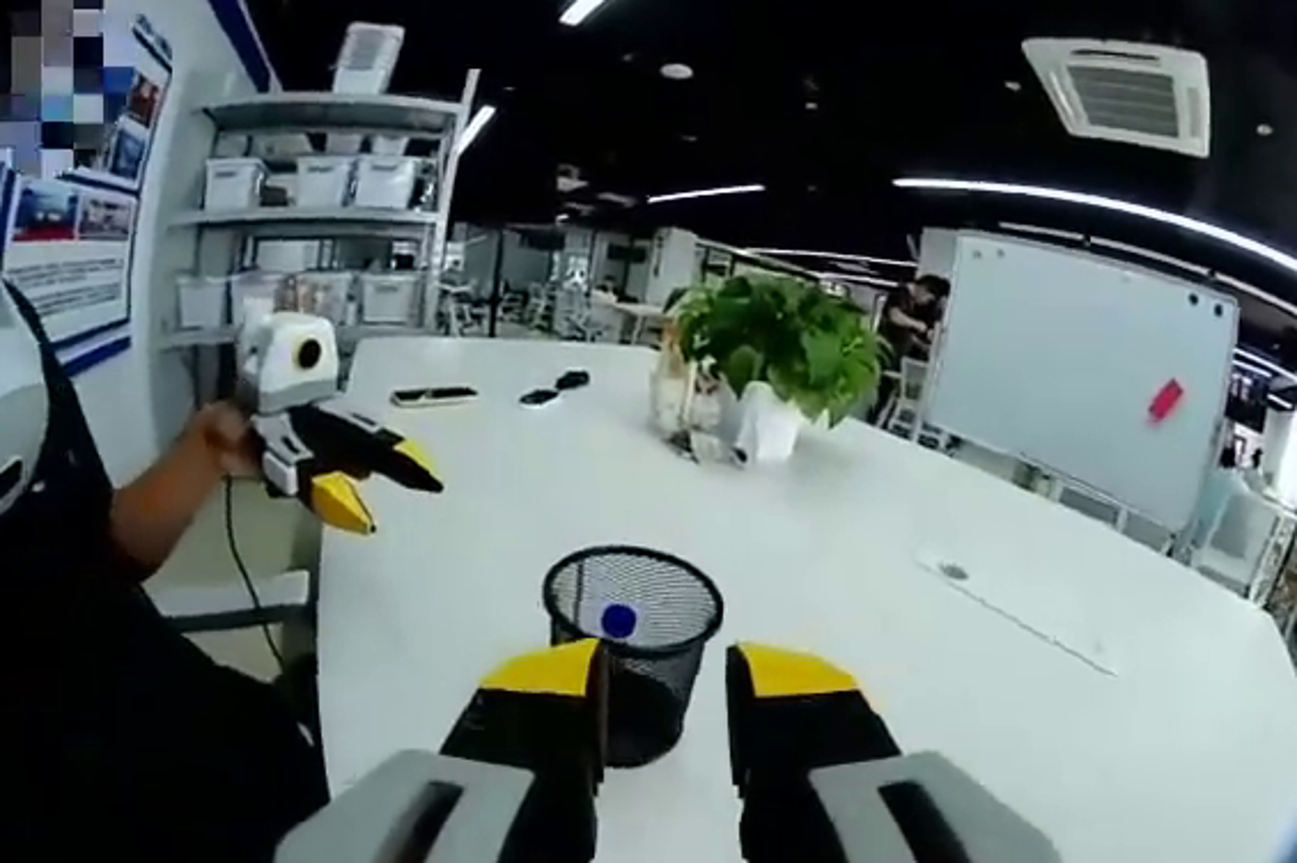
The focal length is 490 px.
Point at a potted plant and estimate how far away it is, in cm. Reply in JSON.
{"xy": [793, 350], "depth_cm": 67.1}
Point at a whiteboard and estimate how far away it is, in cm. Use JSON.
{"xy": [1059, 343], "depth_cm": 91.0}
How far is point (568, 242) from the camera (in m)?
5.613
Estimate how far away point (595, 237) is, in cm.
562.4
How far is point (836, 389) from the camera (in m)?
0.719
